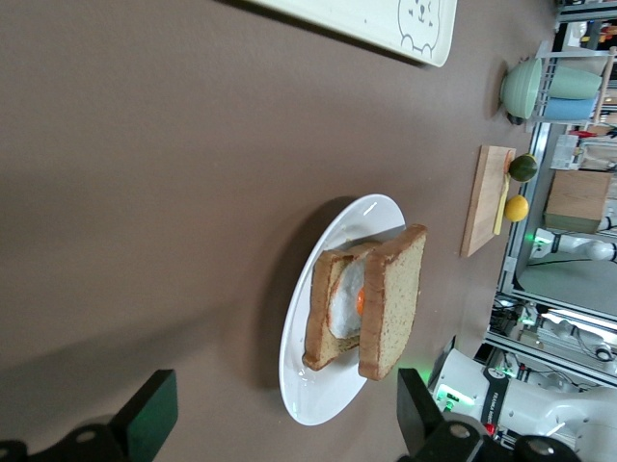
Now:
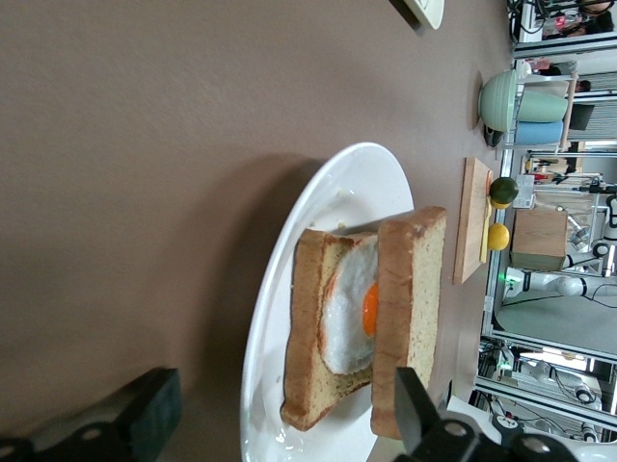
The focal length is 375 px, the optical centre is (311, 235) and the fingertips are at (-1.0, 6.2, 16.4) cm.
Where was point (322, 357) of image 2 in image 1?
[329, 328]
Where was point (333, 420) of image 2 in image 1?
[336, 365]
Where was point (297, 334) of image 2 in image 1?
[313, 314]
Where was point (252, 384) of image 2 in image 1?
[286, 342]
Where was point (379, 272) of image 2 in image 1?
[365, 282]
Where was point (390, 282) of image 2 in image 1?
[371, 289]
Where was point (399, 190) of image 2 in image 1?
[392, 214]
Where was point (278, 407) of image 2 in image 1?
[300, 356]
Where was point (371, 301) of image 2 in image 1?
[362, 295]
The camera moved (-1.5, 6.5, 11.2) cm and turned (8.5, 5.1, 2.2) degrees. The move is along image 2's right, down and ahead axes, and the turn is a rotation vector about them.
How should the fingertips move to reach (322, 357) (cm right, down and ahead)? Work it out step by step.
In image 1: (329, 328)
Lens distortion: small
With the camera's turn undone = (329, 328) rotated by (-8.5, -5.1, -2.2) degrees = (300, 390)
Disparity in y = 390 - 357 = 33 px
Pixels from centre = 390 - 235 = 155 px
Depth = (focal length * move down - pixels from centre * move ahead) / disparity = (375 * 6.5 - 155 * 11.2) / 33 = (2437.5 - 1736) / 33 = 701.5 / 33 = 21.3 cm
Right of the camera = (x - centre x) * depth / focal length = (322 - 311) * 21.3 / 375 = 0.6 cm
Down from the camera = (y - centre y) * depth / focal length = (357 - 235) * 21.3 / 375 = 6.9 cm
From the fingertips = (right, down, depth) - fingertips = (0.6, 6.9, 21.3) - (-1.0, 6.2, 16.4) = (1.6, 0.7, 4.9) cm
Would closing now pinch that exact spot? no
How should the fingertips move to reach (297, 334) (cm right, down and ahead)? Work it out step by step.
In image 1: (313, 314)
Lens distortion: small
With the camera's turn undone = (313, 314) rotated by (-8.5, -5.1, -2.2) degrees = (283, 375)
Disparity in y = 375 - 334 = 41 px
Pixels from centre = 375 - 235 = 140 px
Depth = (focal length * move down - pixels from centre * move ahead) / disparity = (375 * 6.5 - 140 * 11.2) / 41 = (2437.5 - 1568) / 41 = 869.5 / 41 = 21.2 cm
Right of the camera = (x - centre x) * depth / focal length = (297 - 311) * 21.2 / 375 = -0.8 cm
Down from the camera = (y - centre y) * depth / focal length = (334 - 235) * 21.2 / 375 = 5.6 cm
From the fingertips = (right, down, depth) - fingertips = (-0.8, 5.6, 21.2) - (-1.0, 6.2, 16.4) = (0.2, -0.6, 4.8) cm
Would closing now pinch that exact spot? no
